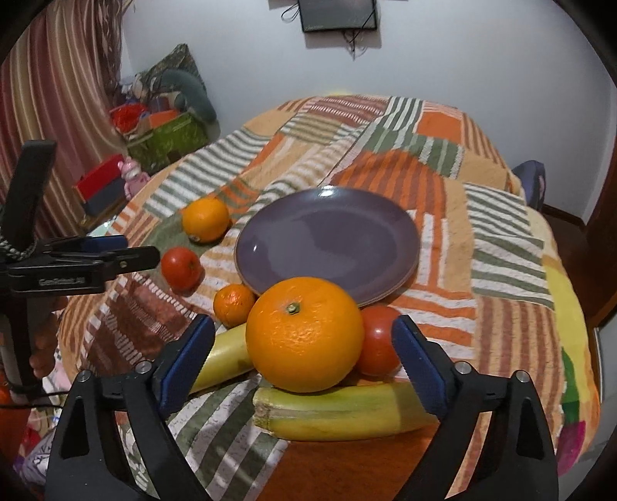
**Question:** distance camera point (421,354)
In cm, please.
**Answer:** 7.7

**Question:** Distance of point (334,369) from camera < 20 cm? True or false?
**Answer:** True.

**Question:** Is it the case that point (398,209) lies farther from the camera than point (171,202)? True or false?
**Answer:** False.

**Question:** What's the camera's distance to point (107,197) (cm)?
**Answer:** 75.0

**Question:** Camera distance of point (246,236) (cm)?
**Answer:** 26.3

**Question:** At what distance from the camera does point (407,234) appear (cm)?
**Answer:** 23.2

